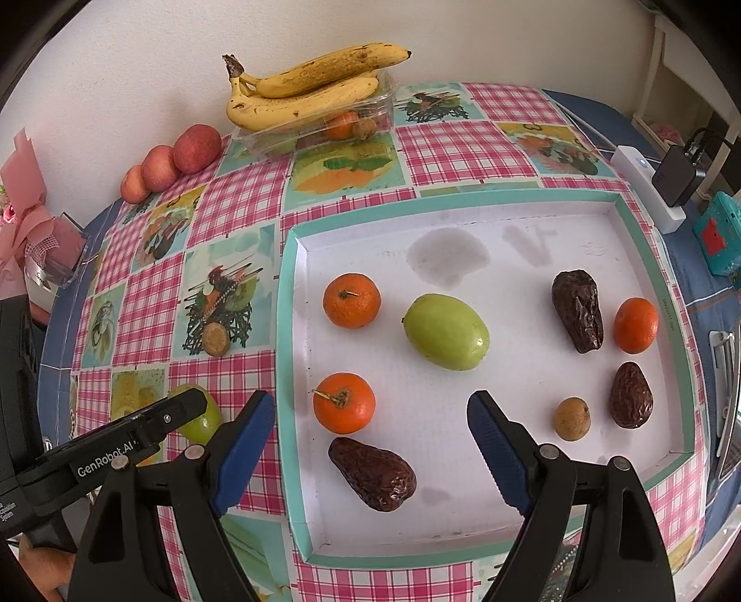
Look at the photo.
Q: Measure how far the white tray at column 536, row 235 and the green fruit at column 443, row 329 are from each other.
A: roughly 127 mm
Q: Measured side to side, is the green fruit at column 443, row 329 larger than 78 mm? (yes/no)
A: No.
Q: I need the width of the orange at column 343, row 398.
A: I'd estimate 35 mm.
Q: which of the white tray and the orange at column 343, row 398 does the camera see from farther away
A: Probably the white tray.
